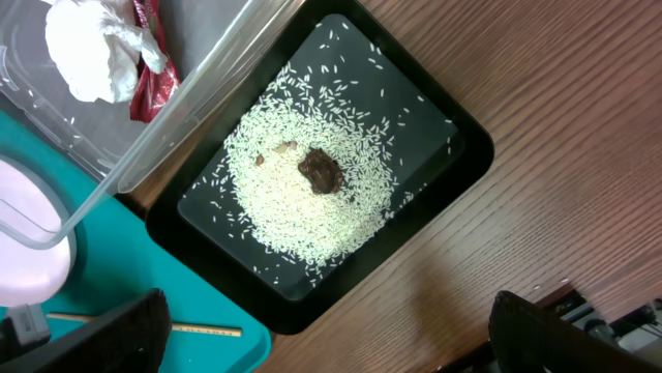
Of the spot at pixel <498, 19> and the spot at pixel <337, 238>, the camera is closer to the spot at pixel <498, 19>.
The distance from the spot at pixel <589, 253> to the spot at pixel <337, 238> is 9.7 inches.
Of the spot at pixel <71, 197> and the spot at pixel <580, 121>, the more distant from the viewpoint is the spot at pixel <71, 197>.
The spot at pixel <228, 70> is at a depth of 11.4 inches.
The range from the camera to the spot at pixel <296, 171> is 12.5 inches.
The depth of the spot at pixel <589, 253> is 12.8 inches.
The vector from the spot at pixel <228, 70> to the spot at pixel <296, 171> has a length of 4.2 inches.
